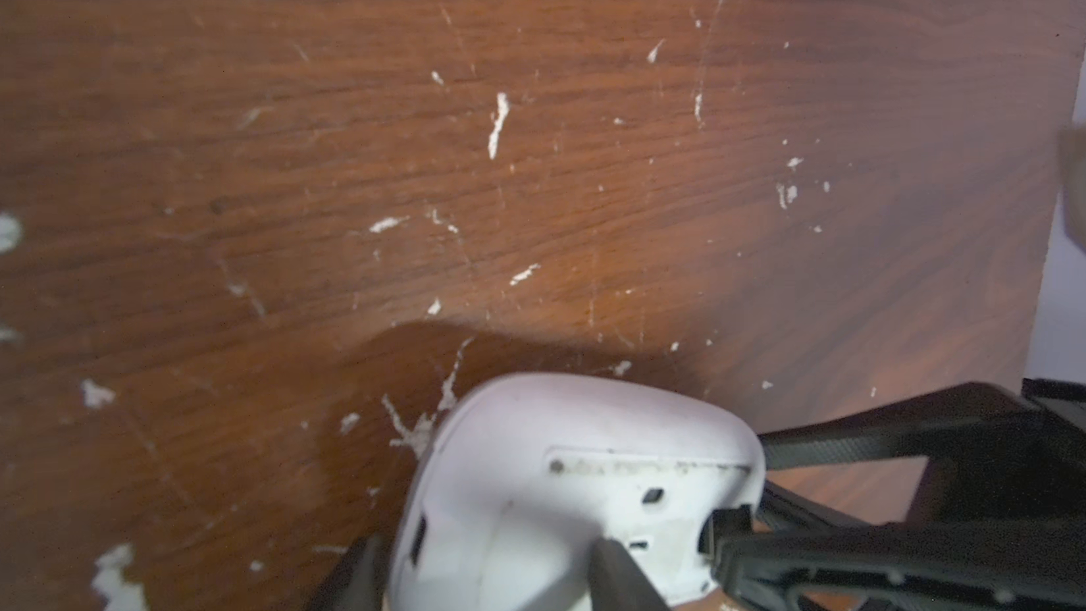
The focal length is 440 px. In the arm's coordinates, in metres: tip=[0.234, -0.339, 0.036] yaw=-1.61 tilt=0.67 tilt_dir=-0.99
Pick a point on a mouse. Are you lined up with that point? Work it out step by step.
Mouse: at (530, 484)
Where the gripper would land if lowered straight down: (479, 536)
Gap right in the picture ≈ 0.005 m
Gap up in the picture ≈ 0.014 m
Picture right, in the arm's axes = (cos(yaw), sin(yaw)) = (cos(-1.61), sin(-1.61)) = (-0.039, -0.999)
Picture up, in the arm's axes = (-sin(yaw), cos(yaw)) = (0.999, -0.039)
Move = gap right × picture right + gap up × picture up = 0.005 × (-0.039, -0.999) + 0.014 × (0.999, -0.039) = (0.014, -0.006) m
Target = tip + move = (0.234, -0.339) + (0.014, -0.006) = (0.248, -0.345) m
Distance to move = √(0.014² + (-0.006)²) = 0.015 m
Lined up (within 0.02 m)? 0.015 < 0.02, so yes
